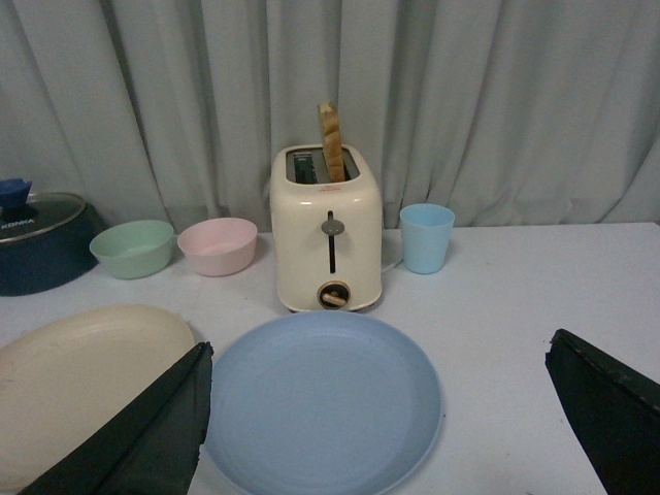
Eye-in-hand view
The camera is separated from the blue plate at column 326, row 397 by 406 mm.
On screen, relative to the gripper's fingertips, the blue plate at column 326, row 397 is lower.
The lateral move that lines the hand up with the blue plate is 13 mm left.
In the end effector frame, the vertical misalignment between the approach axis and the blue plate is 258 mm down.
